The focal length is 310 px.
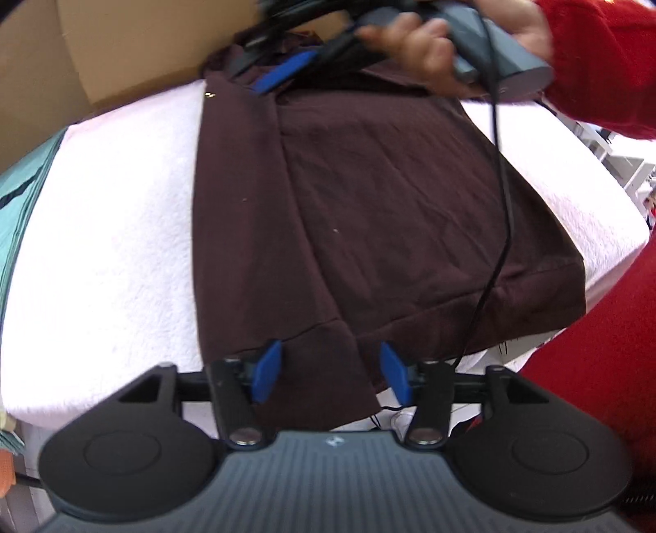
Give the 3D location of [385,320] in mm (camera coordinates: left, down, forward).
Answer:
(-30, 29, 182)

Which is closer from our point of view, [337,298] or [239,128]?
[337,298]

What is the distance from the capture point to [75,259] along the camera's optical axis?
0.658 ft

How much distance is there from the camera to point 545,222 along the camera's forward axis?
221mm

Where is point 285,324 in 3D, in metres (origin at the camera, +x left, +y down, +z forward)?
(0.027, 0.028, 0.160)

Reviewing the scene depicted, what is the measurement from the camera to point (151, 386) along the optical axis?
0.080 meters

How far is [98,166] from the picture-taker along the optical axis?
259 millimetres

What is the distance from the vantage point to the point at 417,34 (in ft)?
0.489

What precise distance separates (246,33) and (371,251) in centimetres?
35.5

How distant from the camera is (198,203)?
223mm

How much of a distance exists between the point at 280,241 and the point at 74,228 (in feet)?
0.729

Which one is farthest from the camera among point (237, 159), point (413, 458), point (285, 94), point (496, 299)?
point (285, 94)

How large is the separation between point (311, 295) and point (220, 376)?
0.090 m

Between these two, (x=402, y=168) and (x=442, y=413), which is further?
(x=402, y=168)

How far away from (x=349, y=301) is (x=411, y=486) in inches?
5.78

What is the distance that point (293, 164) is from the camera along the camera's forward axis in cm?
25.3

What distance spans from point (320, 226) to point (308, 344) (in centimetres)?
10.0

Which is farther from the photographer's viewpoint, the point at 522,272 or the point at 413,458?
the point at 522,272

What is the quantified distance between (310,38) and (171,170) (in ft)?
0.938

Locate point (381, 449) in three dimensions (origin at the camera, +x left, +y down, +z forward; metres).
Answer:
(-0.010, 0.037, 0.057)

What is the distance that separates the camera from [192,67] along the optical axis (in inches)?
13.43

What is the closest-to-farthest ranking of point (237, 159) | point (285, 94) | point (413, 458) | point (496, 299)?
point (413, 458) < point (496, 299) < point (237, 159) < point (285, 94)

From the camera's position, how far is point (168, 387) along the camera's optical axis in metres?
0.077
